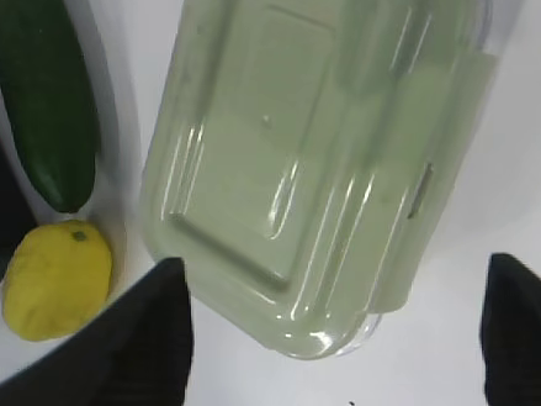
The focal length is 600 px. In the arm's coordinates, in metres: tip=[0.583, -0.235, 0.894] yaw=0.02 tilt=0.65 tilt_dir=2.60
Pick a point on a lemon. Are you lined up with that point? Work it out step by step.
Lemon: pixel (57, 284)
Going straight down, the gripper lands at: (493, 218)
Offset right in the image ≈ -0.196 m
Offset up in the image ≈ -0.044 m
Image right, in the arm's axes = (cos(yaw), sin(yaw)) = (cos(0.02), sin(0.02)) = (1.000, 0.020)
Image up, in the arm's axes = (-sin(yaw), cos(yaw)) = (-0.020, 1.000)
Move = offset right * image right + offset up * image up = -0.196 * (1.000, 0.020) + (-0.044) * (-0.020, 1.000) = (-0.195, -0.048) m
Goal = tip + move = (0.583, -0.235) + (-0.195, -0.048) = (0.388, -0.283) m
Distance to move = sqrt((-0.195)^2 + (-0.048)^2) = 0.201 m
Lined up (within 0.02 m)? 0.201 >= 0.02, so no
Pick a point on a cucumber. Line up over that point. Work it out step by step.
Cucumber: pixel (24, 25)
Going straight down, the gripper lands at: (493, 218)
Offset right in the image ≈ -0.220 m
Offset up in the image ≈ 0.078 m
Image right, in the arm's axes = (cos(yaw), sin(yaw)) = (cos(0.02), sin(0.02)) = (1.000, 0.020)
Image up, in the arm's axes = (-sin(yaw), cos(yaw)) = (-0.020, 1.000)
Move = offset right * image right + offset up * image up = -0.220 * (1.000, 0.020) + 0.078 * (-0.020, 1.000) = (-0.222, 0.074) m
Goal = tip + move = (0.583, -0.235) + (-0.222, 0.074) = (0.361, -0.161) m
Distance to move = sqrt((-0.222)^2 + 0.074^2) = 0.234 m
Lined up before the move (within 0.02 m)? 0.234 >= 0.02, so no
